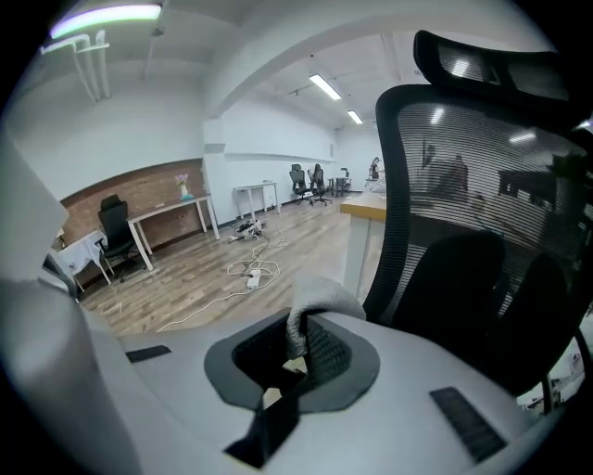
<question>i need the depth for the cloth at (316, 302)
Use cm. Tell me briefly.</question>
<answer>9.6 centimetres.</answer>
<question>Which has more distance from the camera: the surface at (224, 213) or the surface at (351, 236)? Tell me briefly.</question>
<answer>The surface at (224, 213).</answer>
